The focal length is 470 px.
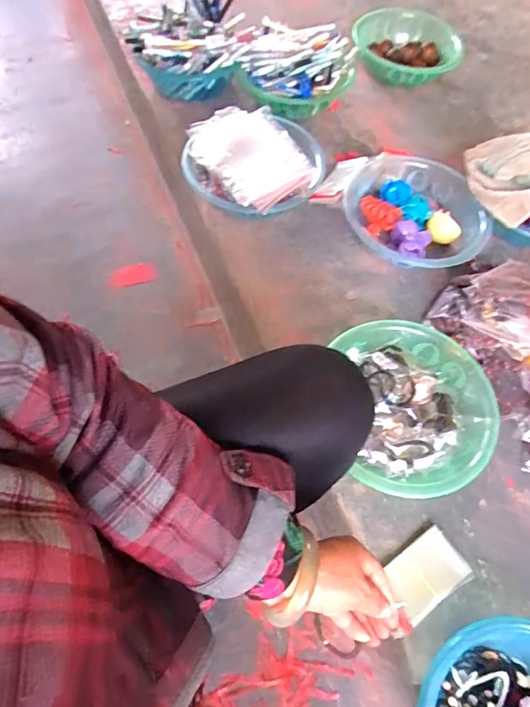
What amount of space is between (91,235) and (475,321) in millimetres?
824

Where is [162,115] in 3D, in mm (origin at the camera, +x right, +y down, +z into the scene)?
(-227, -528, 1047)

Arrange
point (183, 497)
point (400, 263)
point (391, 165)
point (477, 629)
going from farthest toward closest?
point (391, 165) > point (400, 263) > point (477, 629) > point (183, 497)

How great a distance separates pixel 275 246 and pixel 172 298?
271mm

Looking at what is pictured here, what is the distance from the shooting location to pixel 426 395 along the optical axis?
64.1 centimetres

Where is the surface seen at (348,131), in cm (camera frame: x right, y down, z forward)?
(17.1, -45.7, 97.0)

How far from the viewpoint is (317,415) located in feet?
1.370

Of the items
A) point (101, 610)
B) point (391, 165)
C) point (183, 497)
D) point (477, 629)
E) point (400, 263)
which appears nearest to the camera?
point (101, 610)

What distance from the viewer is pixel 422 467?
59.1 cm

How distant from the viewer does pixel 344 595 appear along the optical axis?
0.364 m

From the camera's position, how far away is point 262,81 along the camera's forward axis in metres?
0.912

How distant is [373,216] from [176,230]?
1.493 feet

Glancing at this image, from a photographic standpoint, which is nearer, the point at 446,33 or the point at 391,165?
the point at 391,165

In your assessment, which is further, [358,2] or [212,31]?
[358,2]

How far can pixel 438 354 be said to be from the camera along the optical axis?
0.673 meters

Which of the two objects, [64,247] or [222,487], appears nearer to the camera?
[222,487]

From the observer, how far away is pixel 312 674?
67.2cm

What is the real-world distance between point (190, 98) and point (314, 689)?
1.054 metres

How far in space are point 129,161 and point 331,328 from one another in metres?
0.795

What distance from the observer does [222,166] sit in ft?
2.451

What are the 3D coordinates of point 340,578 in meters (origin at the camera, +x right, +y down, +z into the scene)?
(0.058, 0.173, 0.363)

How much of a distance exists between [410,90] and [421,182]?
1.004ft

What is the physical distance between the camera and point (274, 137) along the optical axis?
77.4cm
